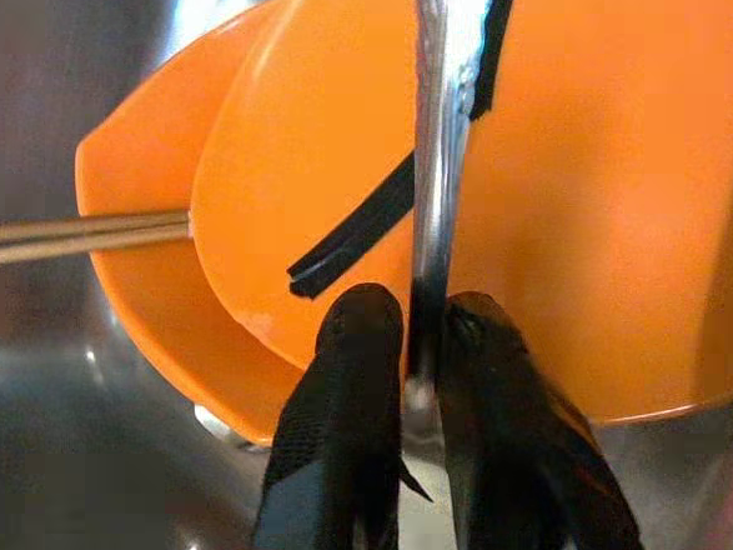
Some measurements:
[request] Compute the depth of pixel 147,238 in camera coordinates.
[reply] 0.220 m
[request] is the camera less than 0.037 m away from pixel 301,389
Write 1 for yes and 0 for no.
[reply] 0
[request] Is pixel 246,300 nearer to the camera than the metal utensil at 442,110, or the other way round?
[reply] The metal utensil at 442,110
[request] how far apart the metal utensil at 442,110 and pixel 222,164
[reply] 0.174 m
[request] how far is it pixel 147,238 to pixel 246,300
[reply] 0.052 m
